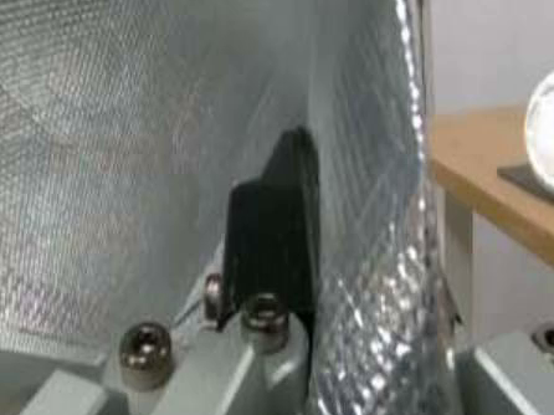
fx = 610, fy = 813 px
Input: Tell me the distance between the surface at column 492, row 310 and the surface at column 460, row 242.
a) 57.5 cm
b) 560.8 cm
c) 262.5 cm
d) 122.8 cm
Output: a
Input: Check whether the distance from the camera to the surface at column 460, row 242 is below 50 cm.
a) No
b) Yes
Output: a
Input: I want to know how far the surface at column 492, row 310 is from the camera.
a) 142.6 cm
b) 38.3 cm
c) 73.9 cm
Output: a
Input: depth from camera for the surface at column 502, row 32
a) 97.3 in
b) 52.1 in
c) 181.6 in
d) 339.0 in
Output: b
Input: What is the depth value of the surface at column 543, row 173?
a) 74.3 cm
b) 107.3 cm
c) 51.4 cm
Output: c
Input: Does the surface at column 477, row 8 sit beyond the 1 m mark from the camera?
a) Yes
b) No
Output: a
